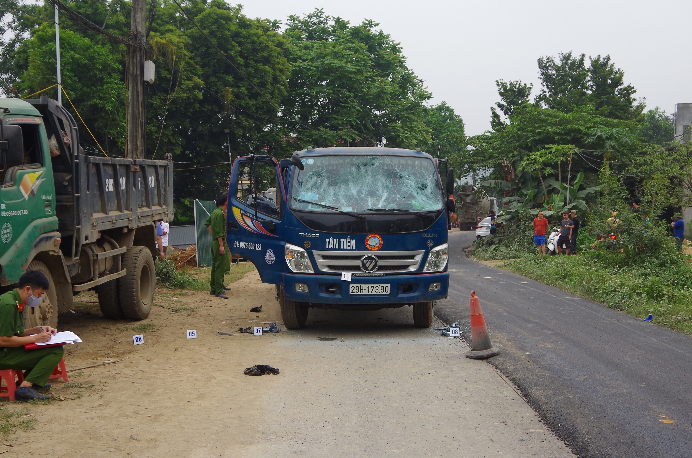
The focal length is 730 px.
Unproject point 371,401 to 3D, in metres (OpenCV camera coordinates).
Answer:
(0.24, 1.66, 6.89)

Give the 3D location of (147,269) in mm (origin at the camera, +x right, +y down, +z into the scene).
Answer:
(-3300, 686, 12288)

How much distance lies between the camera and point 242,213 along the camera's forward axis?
11.1m

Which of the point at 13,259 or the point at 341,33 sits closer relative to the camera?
the point at 13,259

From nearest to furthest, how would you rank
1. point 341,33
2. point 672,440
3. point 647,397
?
point 672,440 < point 647,397 < point 341,33

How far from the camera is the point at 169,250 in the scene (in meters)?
23.0

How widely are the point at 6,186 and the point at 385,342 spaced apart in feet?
16.5

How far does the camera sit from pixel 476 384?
24.7ft

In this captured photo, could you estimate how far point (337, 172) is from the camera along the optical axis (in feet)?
35.1

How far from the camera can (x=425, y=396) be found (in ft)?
23.1

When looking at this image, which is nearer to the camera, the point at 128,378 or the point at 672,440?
the point at 672,440

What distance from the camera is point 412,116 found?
47789 millimetres

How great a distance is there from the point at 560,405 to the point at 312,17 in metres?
45.2

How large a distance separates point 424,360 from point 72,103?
658 inches

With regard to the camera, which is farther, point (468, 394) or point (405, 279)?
point (405, 279)

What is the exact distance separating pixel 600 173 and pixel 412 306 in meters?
17.0

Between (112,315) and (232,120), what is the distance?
80.5ft

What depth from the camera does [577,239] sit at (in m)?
24.5

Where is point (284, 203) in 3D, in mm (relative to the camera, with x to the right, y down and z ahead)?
(-869, -356, 10492)

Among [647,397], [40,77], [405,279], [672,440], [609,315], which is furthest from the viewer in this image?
[40,77]

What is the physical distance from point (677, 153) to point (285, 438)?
22459 mm

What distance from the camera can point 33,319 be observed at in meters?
7.14

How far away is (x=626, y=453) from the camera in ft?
16.9
